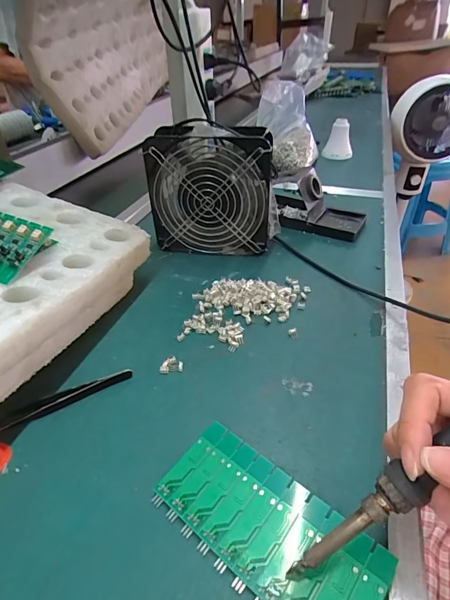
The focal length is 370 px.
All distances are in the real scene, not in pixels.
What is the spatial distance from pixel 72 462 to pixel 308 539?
17.1cm

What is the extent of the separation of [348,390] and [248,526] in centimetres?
14.0

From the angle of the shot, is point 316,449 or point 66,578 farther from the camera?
point 316,449

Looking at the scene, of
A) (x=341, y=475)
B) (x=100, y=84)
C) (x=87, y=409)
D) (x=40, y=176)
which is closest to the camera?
(x=341, y=475)

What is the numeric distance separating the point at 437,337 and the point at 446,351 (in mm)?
58

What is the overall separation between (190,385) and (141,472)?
0.084 m

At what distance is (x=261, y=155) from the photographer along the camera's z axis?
403 mm

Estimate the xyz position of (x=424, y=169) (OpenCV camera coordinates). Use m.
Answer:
(0.692, -0.452, 1.273)

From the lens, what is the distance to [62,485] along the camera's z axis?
25.5cm

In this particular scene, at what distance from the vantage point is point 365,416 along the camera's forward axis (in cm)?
29.1

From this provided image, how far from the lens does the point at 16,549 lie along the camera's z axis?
226 mm

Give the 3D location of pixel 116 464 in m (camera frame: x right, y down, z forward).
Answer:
(-0.079, 0.120, 0.266)

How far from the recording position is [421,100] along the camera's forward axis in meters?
1.175

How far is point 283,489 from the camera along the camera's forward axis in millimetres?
237

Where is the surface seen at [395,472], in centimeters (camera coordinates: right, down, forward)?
(8.8, 8.9, 18.9)

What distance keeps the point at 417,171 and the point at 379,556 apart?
138.4 centimetres

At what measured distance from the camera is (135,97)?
0.835 metres

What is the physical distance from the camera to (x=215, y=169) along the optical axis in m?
0.420

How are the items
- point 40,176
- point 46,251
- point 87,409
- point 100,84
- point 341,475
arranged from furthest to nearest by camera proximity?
point 100,84, point 40,176, point 46,251, point 87,409, point 341,475

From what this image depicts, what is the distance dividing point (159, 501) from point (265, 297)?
0.226 m

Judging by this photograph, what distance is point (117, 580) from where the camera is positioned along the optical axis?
214 millimetres

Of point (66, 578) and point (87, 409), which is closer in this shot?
point (66, 578)

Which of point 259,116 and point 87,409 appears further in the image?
point 259,116
